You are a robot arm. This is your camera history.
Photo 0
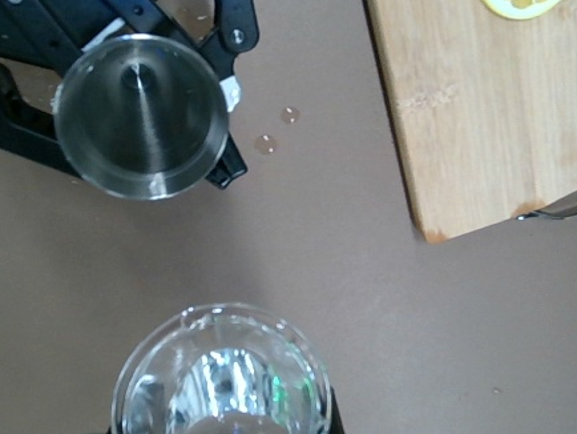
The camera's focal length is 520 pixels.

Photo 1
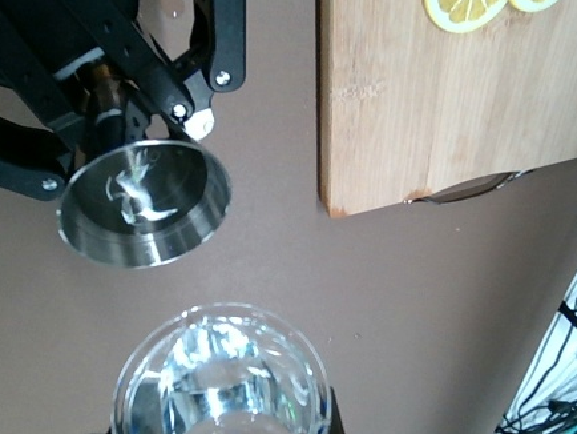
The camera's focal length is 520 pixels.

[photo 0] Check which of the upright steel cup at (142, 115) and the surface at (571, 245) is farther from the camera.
I'd go with the surface at (571, 245).
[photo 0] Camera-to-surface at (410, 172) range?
The surface at (410, 172) sits about 12.2 inches away.
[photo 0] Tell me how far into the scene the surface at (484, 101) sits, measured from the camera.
11.7 inches from the camera.
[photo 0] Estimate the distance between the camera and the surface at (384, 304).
Estimated at 14.3 inches.
